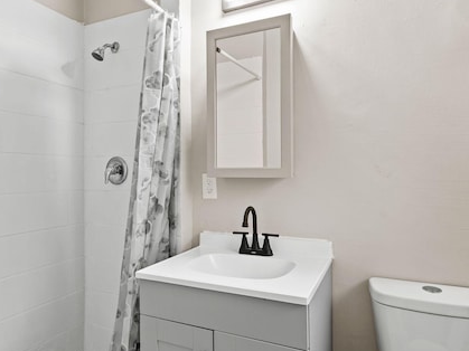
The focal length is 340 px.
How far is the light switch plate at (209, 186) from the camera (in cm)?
175.1
